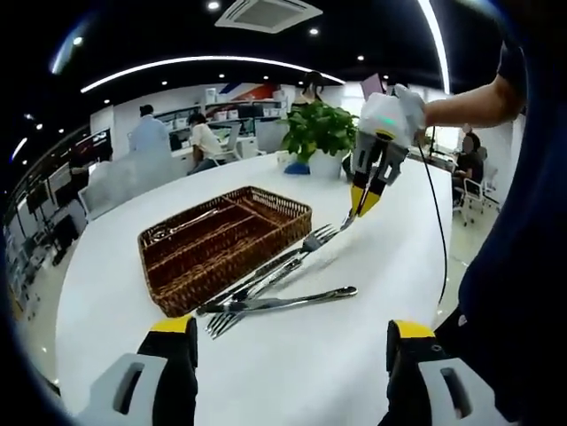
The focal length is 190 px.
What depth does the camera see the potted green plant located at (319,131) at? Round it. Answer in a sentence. It's 58 centimetres away.
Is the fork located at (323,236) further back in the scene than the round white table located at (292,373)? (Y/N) Y
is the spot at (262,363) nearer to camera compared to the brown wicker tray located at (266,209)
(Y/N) Y
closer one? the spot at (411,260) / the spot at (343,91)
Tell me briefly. The spot at (411,260).
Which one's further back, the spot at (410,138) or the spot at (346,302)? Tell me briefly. the spot at (346,302)
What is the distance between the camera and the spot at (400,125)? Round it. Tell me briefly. 16 centimetres from the camera.
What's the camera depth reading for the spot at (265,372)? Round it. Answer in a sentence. The camera is 17 centimetres from the spot at (265,372).
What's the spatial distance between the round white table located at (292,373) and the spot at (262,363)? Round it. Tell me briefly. 4 centimetres or so.
